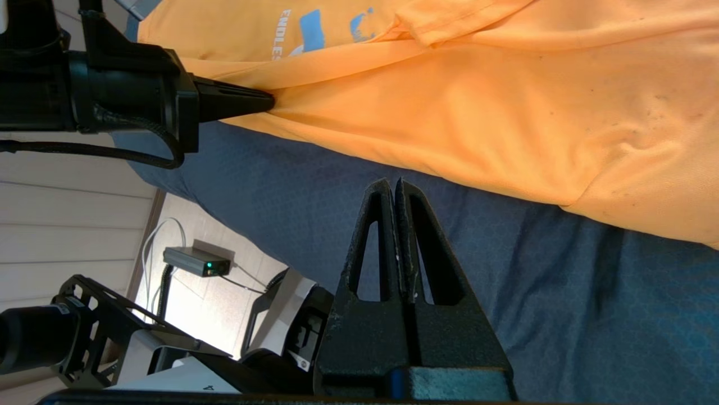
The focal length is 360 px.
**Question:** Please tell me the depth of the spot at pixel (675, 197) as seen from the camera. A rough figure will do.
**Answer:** 17 cm.

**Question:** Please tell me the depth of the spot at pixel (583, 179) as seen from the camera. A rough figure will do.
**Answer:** 20 cm.

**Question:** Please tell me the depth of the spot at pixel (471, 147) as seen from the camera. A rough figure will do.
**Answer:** 24 cm.

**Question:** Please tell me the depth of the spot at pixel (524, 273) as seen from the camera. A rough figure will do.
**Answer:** 23 cm.

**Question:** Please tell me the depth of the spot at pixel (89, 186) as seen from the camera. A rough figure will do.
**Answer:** 119 cm.

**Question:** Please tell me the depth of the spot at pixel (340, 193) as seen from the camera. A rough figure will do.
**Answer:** 31 cm.

